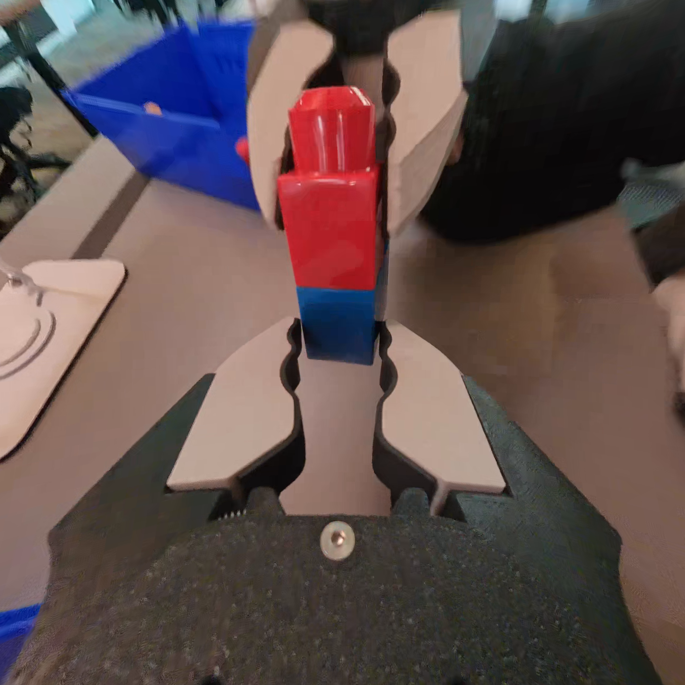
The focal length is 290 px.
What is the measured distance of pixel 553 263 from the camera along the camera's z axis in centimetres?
25.0

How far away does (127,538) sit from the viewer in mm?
52

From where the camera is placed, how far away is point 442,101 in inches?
3.76

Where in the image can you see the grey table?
(185, 296)

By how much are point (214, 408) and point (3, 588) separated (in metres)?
0.273

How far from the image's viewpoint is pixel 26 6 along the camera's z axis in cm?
121.2

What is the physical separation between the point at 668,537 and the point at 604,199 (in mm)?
265

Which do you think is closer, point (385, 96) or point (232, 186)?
point (385, 96)

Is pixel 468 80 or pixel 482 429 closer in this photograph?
pixel 482 429

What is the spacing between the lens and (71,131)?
2.369m

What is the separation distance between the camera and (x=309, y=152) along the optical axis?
0.279 feet

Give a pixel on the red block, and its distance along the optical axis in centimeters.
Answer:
[330,226], 9.4 centimeters

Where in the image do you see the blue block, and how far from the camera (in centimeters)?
[337, 326], 11.9 centimeters

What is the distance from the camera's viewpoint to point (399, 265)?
0.909 feet

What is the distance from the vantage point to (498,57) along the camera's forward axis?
8.06 inches

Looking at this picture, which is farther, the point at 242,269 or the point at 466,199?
the point at 242,269

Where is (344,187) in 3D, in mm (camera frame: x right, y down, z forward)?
(1, -46, 85)

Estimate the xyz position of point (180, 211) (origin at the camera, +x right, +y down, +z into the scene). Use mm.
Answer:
(-212, -172, 376)

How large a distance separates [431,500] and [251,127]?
0.135 m

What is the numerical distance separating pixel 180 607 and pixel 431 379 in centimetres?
7.6
